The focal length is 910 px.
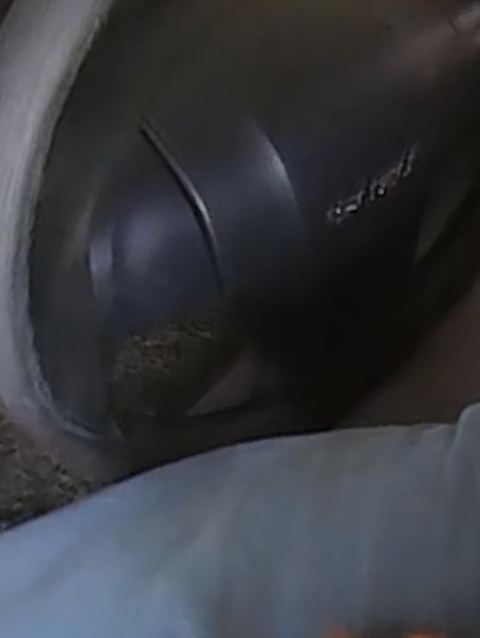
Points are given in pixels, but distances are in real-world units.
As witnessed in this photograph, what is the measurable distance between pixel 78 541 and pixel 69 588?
23mm

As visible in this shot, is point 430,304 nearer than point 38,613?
No

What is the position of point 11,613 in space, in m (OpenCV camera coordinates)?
(-0.090, 0.115, 0.391)

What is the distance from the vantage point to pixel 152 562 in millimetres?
387

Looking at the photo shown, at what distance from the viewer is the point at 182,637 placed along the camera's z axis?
35.8cm

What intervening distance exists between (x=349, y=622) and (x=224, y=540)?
5.7 centimetres

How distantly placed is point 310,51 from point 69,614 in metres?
0.262

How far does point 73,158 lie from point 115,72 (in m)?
0.041

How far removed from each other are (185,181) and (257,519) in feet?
0.467

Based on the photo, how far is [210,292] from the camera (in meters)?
0.416

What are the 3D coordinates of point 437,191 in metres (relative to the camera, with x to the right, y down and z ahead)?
(0.120, -0.077, 0.542)

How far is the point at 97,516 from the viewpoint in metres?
0.420

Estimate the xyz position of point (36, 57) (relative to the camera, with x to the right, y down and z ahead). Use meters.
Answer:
(-0.064, -0.082, 0.283)

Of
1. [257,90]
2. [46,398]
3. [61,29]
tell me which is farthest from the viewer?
[257,90]

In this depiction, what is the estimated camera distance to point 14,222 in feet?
1.012

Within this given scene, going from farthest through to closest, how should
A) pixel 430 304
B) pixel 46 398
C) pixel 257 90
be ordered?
pixel 430 304 > pixel 257 90 > pixel 46 398

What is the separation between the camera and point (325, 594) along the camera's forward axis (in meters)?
0.371

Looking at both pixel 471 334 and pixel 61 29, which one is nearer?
pixel 61 29

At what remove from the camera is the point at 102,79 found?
0.376 meters

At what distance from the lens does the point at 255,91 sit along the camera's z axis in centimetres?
40.9

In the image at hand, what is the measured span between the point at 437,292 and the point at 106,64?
0.287 metres

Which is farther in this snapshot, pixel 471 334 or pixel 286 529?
pixel 471 334

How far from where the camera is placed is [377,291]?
0.560m
